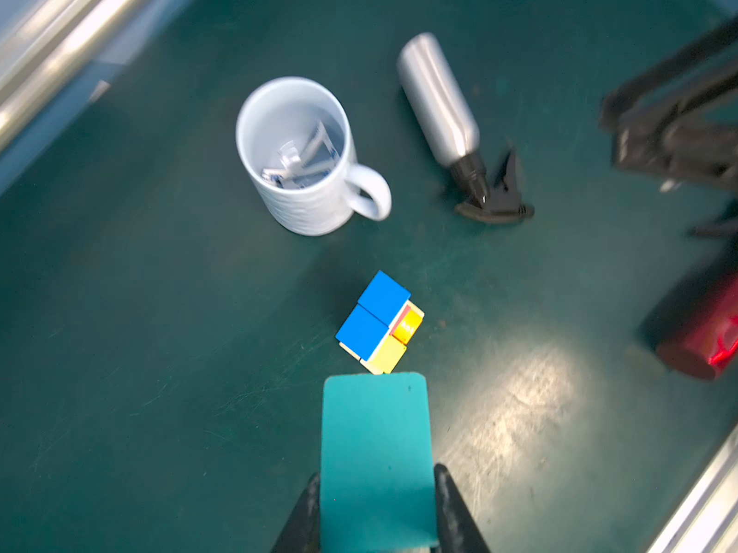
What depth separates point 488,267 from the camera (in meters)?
0.328

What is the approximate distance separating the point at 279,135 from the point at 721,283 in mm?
459

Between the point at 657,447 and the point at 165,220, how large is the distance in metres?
0.554

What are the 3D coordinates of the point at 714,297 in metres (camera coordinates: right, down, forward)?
(0.344, 0.019, 0.302)

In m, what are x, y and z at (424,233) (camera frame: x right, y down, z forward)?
(0.059, -0.040, 0.334)

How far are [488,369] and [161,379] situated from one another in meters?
0.332

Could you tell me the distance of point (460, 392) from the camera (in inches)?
12.07

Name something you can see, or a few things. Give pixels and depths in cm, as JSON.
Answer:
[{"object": "white mug", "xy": [302, 158], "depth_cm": 31.8}, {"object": "teal block", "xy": [376, 431], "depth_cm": 8.3}]

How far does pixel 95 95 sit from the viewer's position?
355 mm

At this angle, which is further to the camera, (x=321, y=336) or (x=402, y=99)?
(x=402, y=99)

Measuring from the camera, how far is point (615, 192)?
1.116 ft

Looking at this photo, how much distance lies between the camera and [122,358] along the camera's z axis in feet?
1.028

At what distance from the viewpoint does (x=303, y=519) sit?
6.9cm

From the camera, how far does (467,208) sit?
30.9 cm

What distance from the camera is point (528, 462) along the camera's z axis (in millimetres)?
295

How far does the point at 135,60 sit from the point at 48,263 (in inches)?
8.76

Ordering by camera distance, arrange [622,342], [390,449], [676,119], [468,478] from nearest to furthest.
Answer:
[390,449], [676,119], [468,478], [622,342]

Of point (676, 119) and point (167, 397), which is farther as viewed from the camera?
point (167, 397)
